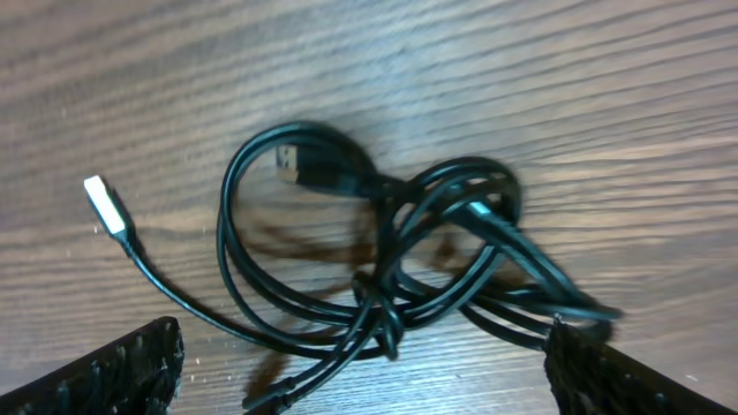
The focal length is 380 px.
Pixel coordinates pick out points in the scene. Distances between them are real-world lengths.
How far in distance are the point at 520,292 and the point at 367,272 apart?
81 millimetres

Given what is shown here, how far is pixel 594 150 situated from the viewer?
195 millimetres

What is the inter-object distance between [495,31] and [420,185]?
3.28 inches

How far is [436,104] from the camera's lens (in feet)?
0.61

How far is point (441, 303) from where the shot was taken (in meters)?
0.18

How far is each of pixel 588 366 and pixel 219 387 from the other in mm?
197

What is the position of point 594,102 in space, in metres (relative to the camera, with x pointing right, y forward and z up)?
(0.115, 0.190, 0.054)

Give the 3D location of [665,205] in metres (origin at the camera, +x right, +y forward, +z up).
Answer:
(0.160, 0.201, 0.001)

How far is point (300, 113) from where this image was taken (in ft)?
0.61

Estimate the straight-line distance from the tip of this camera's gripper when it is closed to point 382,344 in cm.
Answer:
10.4

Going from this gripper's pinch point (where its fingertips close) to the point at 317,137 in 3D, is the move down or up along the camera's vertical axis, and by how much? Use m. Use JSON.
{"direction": "up", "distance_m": 0.068}

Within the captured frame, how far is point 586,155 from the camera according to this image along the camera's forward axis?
19.5cm

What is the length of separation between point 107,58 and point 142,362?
0.539 ft

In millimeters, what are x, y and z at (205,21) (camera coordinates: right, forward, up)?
(-78, 177, 89)

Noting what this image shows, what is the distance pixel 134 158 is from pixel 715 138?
11.83 inches

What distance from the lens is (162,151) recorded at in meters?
0.19

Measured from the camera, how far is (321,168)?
0.19m

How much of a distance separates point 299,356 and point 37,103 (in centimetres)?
18.3

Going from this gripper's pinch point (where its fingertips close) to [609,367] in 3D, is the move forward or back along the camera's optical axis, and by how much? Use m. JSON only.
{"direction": "back", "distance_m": 0.022}

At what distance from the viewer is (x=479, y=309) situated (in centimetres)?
20.5

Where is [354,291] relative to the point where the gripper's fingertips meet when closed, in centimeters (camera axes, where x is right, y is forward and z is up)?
(-0.7, 10.3, -1.0)

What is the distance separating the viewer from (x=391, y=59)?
183mm
